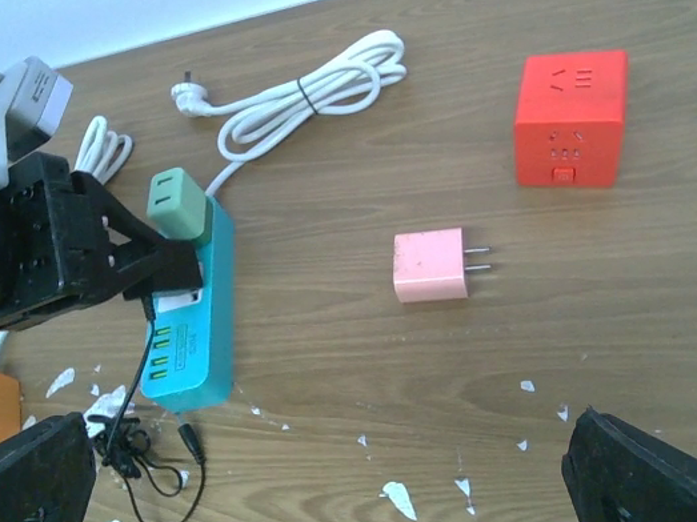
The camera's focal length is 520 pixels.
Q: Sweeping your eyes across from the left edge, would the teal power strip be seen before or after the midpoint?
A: before
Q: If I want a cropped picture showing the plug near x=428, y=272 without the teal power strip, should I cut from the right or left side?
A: left
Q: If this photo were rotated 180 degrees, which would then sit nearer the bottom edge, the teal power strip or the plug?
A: the plug
